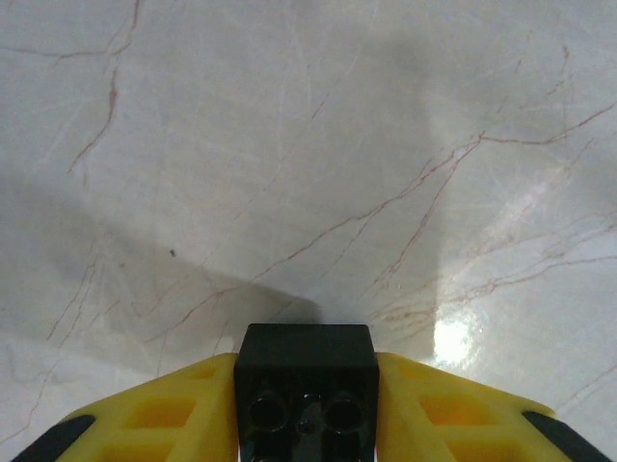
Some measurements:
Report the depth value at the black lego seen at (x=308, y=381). 8.0 centimetres
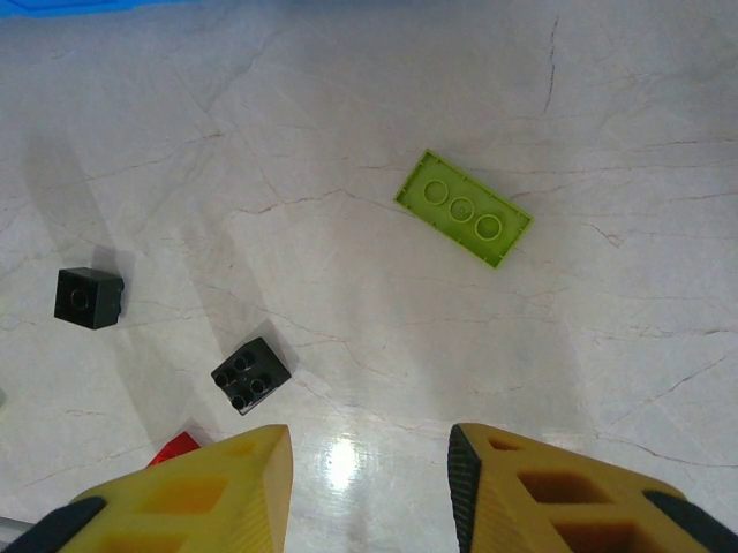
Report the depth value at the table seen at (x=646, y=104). 21.4 centimetres
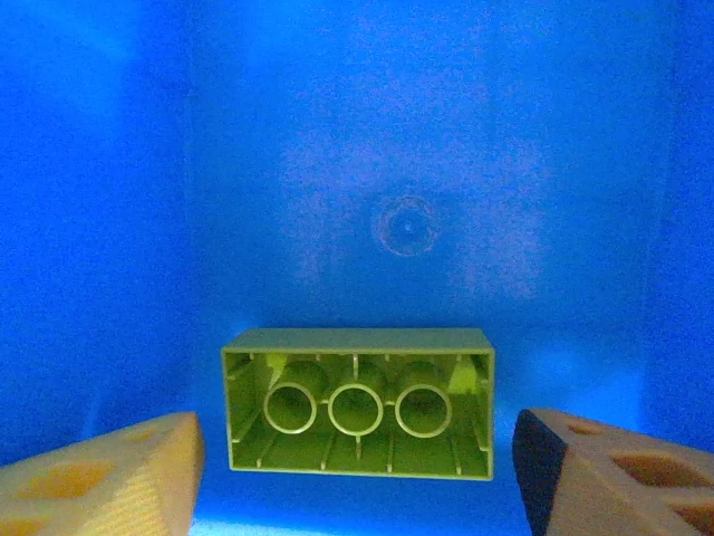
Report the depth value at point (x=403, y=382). 10.4 centimetres
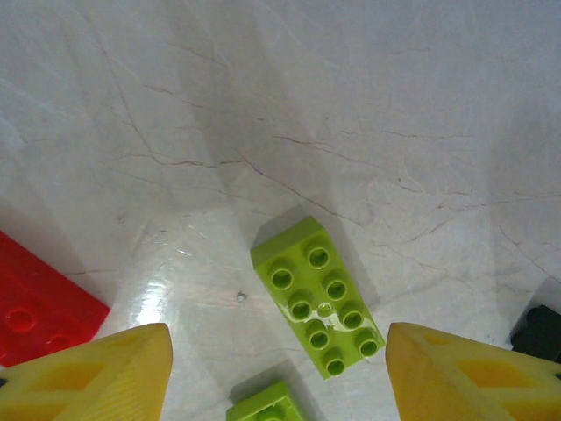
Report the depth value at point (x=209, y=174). 13.9 centimetres
